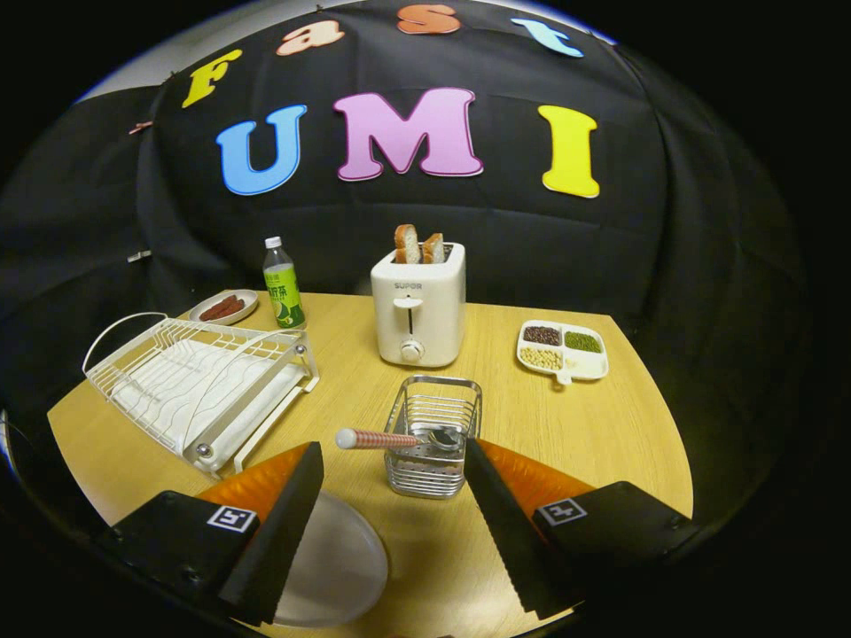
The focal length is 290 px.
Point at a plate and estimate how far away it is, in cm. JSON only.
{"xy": [247, 295], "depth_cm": 71.6}
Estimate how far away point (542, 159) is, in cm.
51.2
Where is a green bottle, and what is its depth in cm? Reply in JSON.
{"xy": [278, 264], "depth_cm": 49.4}
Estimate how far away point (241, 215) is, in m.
0.71
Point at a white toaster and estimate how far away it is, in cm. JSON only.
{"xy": [417, 289], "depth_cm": 37.2}
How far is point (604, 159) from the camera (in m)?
0.46
